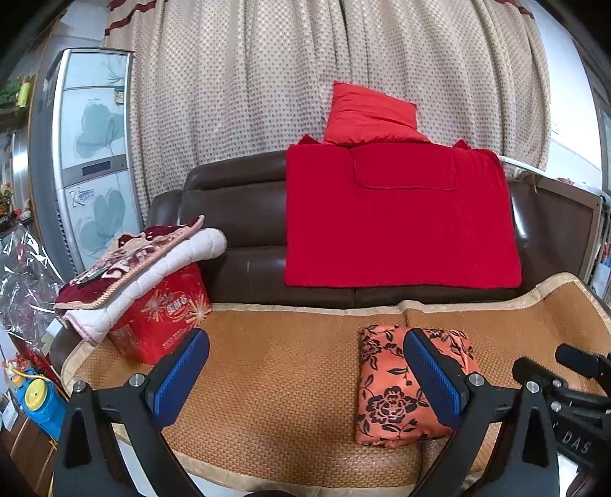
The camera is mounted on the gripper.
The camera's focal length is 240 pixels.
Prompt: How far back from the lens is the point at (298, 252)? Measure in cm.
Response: 73.6 centimeters from the camera.

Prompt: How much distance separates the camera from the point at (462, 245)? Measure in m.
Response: It's about 0.659 meters away.

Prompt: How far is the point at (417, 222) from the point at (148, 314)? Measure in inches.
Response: Estimated: 32.5 inches.

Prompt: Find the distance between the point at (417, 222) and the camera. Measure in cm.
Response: Looks like 69.8 centimeters.

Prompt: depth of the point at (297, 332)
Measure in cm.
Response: It's roughly 59.1 centimeters from the lens.

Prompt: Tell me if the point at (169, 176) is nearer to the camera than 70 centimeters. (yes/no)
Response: no

